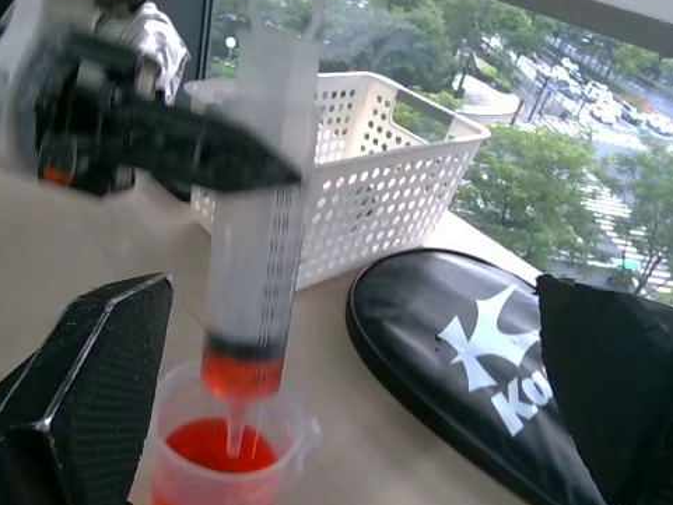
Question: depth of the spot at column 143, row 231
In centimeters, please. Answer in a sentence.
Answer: The distance from the camera to the spot at column 143, row 231 is 45.9 cm.

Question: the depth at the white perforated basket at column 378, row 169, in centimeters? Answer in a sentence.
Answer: The white perforated basket at column 378, row 169 appears at a camera distance of 44.0 cm.

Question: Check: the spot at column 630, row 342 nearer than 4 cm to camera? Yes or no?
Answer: no

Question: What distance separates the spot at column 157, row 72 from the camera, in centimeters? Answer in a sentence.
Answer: From the viewpoint of this photo, the spot at column 157, row 72 is 21.5 cm away.

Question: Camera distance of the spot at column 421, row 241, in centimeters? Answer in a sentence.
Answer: From where the picture was taken, the spot at column 421, row 241 is about 56.5 cm away.

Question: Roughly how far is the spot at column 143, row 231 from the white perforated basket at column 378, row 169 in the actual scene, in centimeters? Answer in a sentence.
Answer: The distance separating the spot at column 143, row 231 and the white perforated basket at column 378, row 169 is roughly 20.3 cm.

